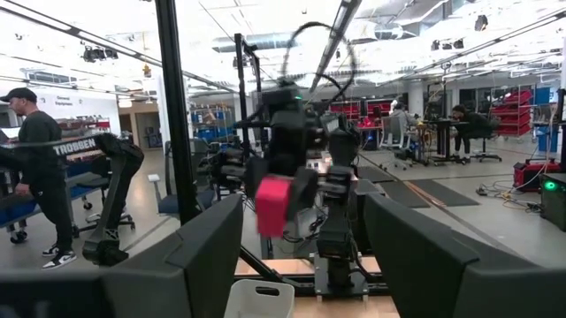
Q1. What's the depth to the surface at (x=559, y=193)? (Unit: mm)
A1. 2809 mm

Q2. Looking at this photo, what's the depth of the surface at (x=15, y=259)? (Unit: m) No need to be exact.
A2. 2.75 m

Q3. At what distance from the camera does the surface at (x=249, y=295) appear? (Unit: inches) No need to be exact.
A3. 24 in

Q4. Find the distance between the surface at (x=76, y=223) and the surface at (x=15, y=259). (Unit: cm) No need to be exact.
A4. 68 cm

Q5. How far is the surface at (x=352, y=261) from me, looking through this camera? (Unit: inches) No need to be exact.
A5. 27 in

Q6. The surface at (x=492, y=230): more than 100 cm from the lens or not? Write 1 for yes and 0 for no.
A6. 1

